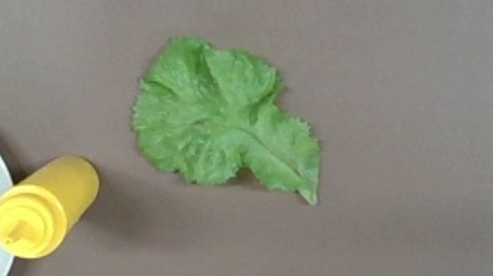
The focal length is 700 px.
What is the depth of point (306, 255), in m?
0.582
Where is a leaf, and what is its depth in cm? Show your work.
Location: (210, 123)
Endpoints: (137, 101), (310, 130)
Apparent size = √((310 - 137)² + (130 - 101)²) = 175 px
True size ≈ 14.1 cm
Depth = focal length × true size / apparent size = 700 × 14.1 / 175 = 56.4 cm
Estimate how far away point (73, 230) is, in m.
0.582
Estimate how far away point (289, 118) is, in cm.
56.1
